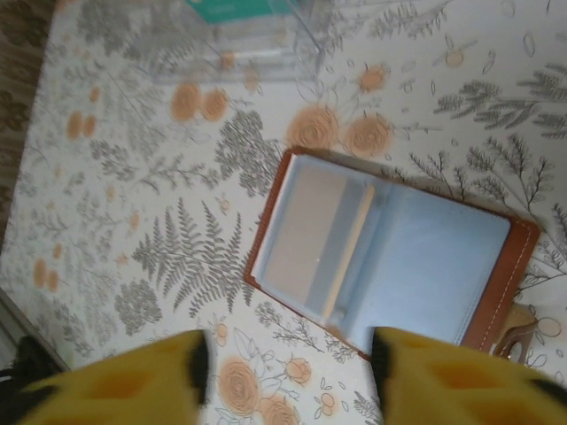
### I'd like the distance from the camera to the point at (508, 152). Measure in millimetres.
177 millimetres from the camera.

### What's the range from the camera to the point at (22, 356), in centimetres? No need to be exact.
Roughly 44 centimetres.

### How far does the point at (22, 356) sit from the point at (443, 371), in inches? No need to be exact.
It comes to 22 inches.

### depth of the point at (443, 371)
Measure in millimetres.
Somewhere near 70 millimetres.

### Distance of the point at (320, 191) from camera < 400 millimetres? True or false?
True

